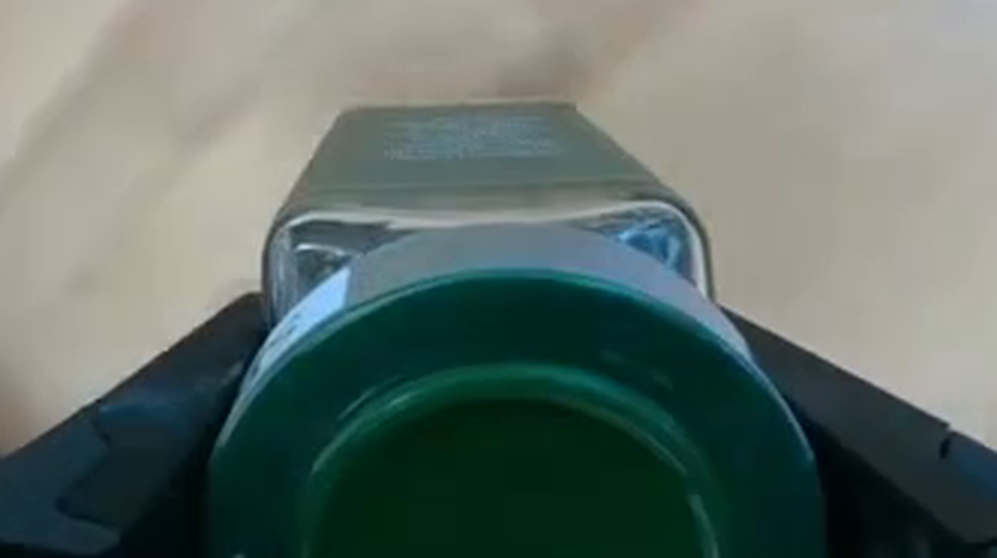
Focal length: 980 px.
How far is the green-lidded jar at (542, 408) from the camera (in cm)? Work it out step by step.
Physical size ≈ 3.9 cm
Opposite edges: (235, 408), (785, 408)
Apparent size = 785 − 235 = 550 px
Depth = focal length × physical size ÷ apparent size = 980 × 3.9 ÷ 550 = 6.9 cm
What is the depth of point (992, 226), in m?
0.18
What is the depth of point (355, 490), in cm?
6.8
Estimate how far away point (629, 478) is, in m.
0.07
